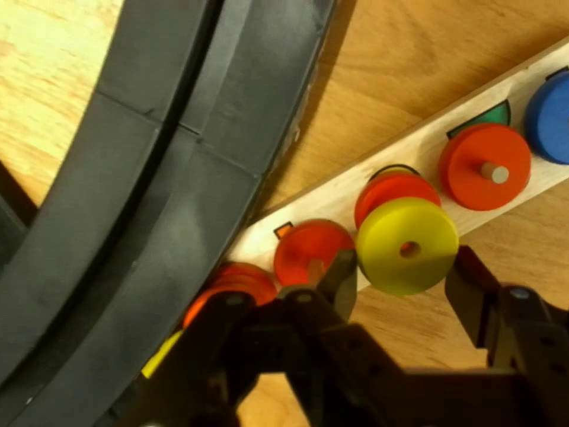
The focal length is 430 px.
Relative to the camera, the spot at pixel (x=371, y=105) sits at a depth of 19.0 centimetres.
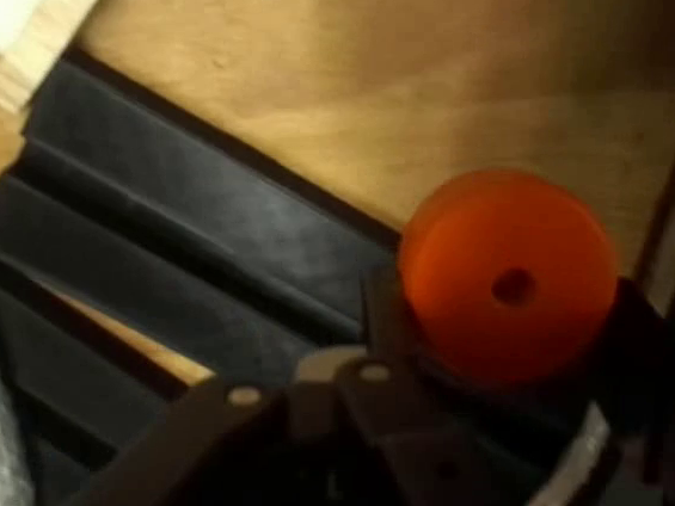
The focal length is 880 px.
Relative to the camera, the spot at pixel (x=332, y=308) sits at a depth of 26.2 centimetres.
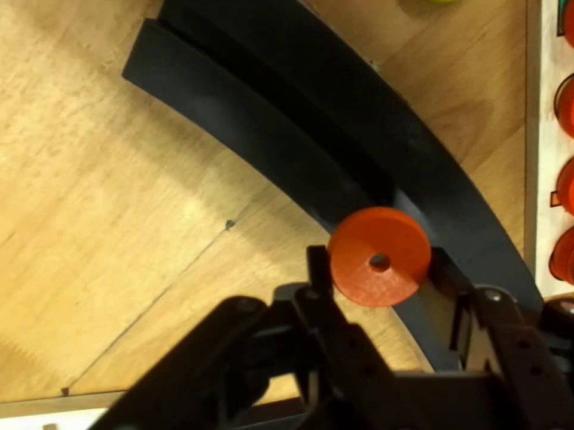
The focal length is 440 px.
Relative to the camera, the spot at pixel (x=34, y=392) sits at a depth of 26.2 centimetres.
